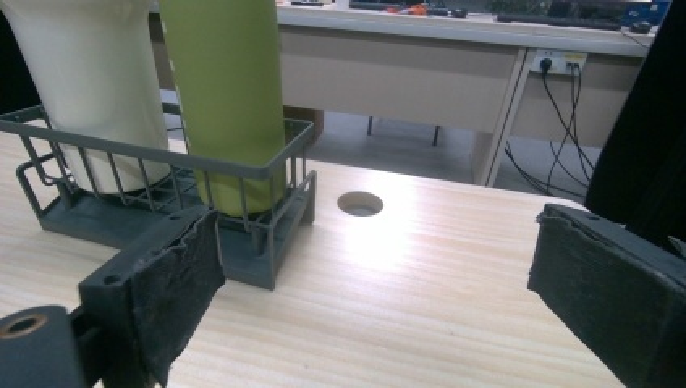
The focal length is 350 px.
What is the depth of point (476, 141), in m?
1.881
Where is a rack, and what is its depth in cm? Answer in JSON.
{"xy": [104, 219], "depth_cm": 30.5}
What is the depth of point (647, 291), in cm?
6.3
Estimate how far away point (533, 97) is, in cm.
136.4
